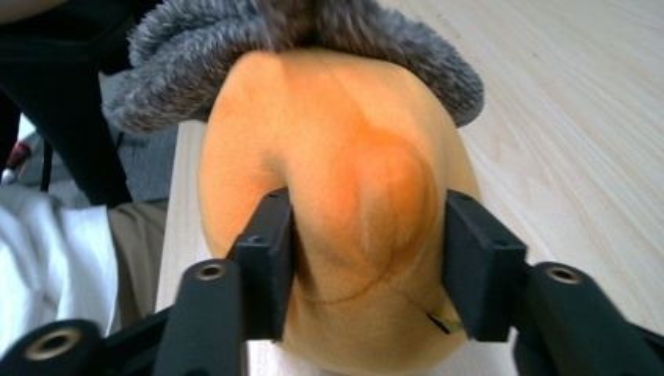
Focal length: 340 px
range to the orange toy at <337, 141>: 8 centimetres
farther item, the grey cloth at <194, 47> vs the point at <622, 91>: The point at <622, 91>
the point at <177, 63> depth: 13 centimetres
